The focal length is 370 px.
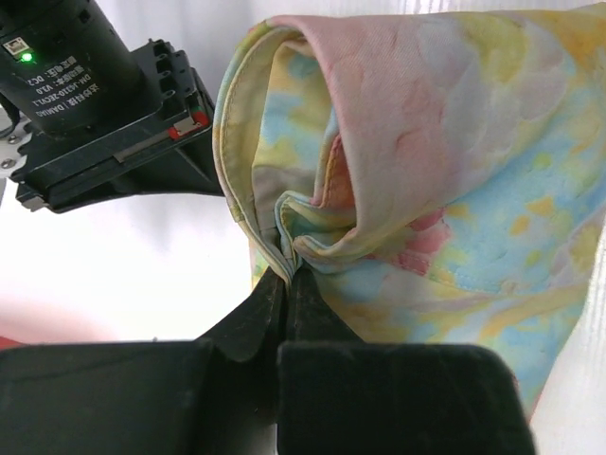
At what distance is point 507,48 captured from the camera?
13.1cm

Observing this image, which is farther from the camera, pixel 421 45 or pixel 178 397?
pixel 421 45

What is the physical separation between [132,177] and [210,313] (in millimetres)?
137

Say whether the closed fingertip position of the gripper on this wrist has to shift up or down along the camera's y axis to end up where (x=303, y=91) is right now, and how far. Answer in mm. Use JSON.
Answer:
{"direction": "up", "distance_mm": 63}

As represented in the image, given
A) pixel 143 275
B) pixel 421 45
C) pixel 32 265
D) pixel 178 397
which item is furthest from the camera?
pixel 32 265

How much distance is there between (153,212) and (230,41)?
0.484ft

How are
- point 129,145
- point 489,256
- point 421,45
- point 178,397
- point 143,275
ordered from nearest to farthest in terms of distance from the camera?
1. point 178,397
2. point 421,45
3. point 489,256
4. point 129,145
5. point 143,275

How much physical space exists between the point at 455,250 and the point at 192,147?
0.150 metres

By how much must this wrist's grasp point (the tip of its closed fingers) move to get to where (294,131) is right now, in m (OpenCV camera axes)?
(0.002, -0.051, -0.023)

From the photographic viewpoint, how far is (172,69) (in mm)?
183

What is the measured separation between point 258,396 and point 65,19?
0.537ft

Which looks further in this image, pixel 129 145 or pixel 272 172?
pixel 129 145

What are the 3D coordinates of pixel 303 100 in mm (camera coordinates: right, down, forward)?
(-1, -44, 124)

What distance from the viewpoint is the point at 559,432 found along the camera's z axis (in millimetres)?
204

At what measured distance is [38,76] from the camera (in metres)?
0.148

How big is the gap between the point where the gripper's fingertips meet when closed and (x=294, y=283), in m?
0.031

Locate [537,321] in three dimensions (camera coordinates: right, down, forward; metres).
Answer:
(0.106, 0.040, 0.167)

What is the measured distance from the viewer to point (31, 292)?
0.410 meters

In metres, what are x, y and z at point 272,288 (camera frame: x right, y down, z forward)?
(-0.010, 0.017, 0.114)

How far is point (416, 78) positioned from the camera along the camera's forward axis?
0.112 metres

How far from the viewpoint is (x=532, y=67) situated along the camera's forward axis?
0.135m

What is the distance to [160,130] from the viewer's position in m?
0.177

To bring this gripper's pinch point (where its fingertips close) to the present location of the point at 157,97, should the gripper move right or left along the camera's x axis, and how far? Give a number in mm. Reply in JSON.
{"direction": "left", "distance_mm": 63}

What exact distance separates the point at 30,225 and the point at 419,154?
1.379ft

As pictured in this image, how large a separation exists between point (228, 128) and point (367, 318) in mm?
87

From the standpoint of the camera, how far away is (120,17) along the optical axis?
0.281 metres
